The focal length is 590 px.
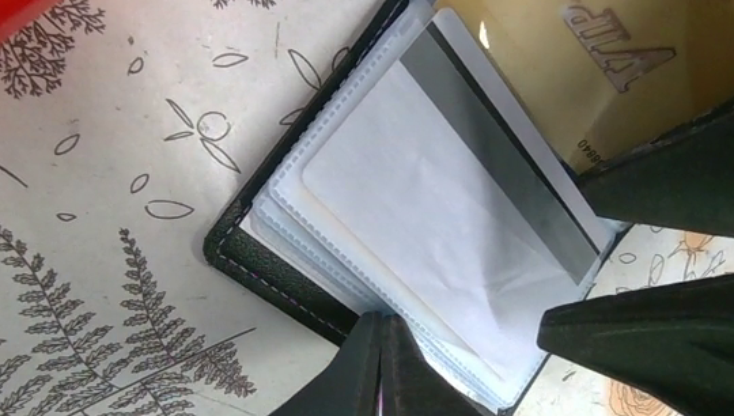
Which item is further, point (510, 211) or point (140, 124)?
point (510, 211)

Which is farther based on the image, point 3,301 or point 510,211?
point 510,211

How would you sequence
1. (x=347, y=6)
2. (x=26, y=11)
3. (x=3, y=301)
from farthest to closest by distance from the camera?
(x=347, y=6) → (x=3, y=301) → (x=26, y=11)

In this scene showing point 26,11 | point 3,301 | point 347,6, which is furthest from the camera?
point 347,6

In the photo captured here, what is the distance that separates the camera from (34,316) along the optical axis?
12.2 cm

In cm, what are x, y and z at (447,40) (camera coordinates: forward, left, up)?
(13.6, -1.9, 3.8)

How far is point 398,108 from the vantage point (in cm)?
13.3

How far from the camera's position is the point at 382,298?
141mm

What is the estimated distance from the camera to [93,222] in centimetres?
12.5

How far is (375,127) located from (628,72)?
0.232 feet

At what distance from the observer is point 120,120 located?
0.125 m

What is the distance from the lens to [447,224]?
14.3 centimetres

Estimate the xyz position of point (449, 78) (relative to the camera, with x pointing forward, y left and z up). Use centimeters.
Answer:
(13.8, -1.9, 3.0)

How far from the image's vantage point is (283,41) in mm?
137

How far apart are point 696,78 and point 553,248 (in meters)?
0.057

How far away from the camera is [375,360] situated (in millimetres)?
109

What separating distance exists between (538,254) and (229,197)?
82 millimetres

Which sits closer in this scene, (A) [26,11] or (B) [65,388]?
(A) [26,11]

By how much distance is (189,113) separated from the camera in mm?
130

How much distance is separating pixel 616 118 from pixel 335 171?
0.080 metres

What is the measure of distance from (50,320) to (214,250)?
1.42 inches

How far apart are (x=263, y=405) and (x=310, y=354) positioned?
17 mm

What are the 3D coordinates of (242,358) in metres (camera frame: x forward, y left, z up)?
(0.140, 0.030, -0.036)
